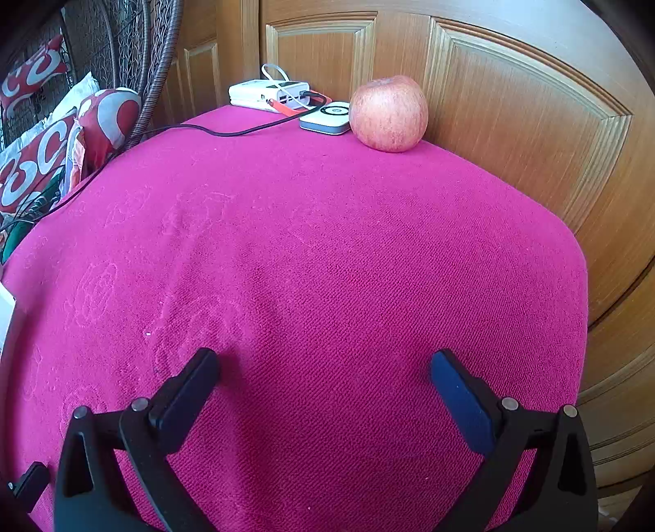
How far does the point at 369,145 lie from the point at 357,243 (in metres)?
0.14

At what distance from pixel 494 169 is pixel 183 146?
388 millimetres

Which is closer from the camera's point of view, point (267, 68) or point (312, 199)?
point (312, 199)

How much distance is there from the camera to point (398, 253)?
155 mm

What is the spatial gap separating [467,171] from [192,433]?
0.31m

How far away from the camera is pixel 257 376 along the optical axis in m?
0.11

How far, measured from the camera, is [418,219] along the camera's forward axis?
0.568 ft

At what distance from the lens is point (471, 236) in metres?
0.16

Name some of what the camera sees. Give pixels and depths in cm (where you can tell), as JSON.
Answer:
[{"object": "white power bank", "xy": [268, 94], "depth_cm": 29.9}, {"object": "black cable", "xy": [197, 127]}, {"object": "red apple", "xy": [388, 113], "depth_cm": 19.1}]

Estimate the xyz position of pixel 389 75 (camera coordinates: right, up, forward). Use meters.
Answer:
(0.084, 0.259, 0.241)

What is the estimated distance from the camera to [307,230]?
0.546 ft

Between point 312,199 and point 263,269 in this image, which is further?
point 312,199

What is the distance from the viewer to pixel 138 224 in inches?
6.94

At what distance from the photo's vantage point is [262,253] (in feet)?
0.51

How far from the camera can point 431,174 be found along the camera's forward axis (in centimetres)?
21.2

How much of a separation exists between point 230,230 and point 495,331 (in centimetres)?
18.4

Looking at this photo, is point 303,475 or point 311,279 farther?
point 311,279

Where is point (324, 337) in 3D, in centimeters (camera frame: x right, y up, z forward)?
(0.0, -3.0, 12.3)
